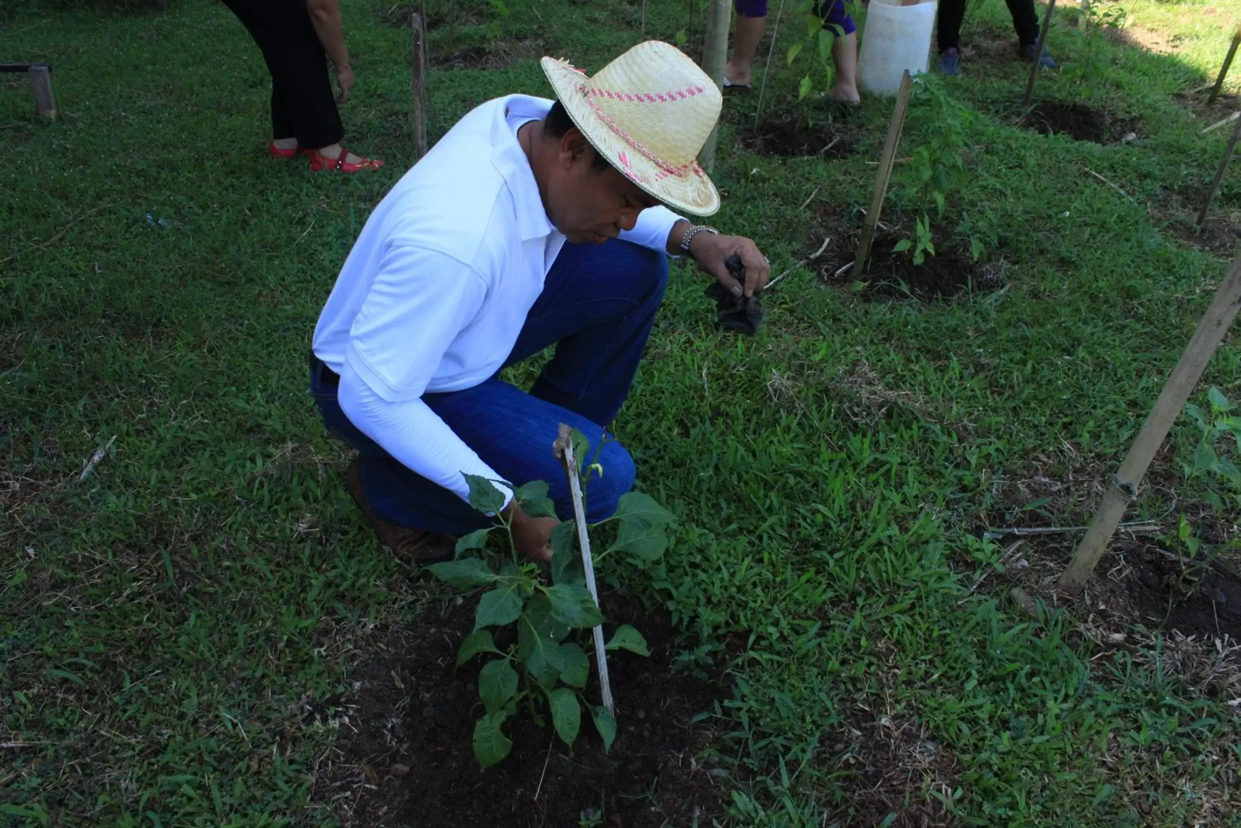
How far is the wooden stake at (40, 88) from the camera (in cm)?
424.6
